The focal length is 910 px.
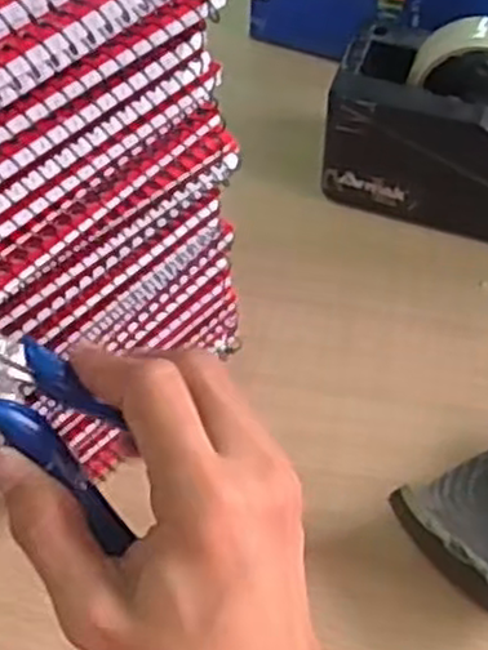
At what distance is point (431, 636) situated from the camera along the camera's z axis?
44.3 centimetres

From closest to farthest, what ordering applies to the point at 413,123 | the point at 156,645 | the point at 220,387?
the point at 156,645 → the point at 220,387 → the point at 413,123

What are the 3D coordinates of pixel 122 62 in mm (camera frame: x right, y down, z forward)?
(-39, -84, 286)

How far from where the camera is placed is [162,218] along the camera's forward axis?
36.4cm

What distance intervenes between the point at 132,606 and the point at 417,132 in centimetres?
33.0

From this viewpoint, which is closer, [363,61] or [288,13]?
[363,61]

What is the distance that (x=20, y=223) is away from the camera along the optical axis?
299 millimetres

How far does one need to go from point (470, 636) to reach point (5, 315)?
269mm

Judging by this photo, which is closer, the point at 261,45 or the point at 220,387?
the point at 220,387

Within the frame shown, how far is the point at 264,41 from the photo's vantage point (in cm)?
67.5

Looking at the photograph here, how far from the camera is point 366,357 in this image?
522 mm

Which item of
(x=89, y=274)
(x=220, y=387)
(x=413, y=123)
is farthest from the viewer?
(x=413, y=123)

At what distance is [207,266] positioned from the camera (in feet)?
1.434

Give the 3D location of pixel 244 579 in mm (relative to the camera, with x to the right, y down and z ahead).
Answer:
(1, 75, 278)

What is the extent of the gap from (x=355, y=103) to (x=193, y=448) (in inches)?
11.56

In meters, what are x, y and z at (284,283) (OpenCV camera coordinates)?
(0.025, -0.026, 0.555)

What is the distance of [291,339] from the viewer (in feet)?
1.751

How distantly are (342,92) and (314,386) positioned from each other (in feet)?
0.556

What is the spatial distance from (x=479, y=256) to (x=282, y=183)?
143mm

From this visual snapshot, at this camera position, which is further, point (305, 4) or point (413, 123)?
point (305, 4)

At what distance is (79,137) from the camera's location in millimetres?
295

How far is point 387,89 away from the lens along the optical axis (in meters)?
0.513

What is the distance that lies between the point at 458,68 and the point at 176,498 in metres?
0.341
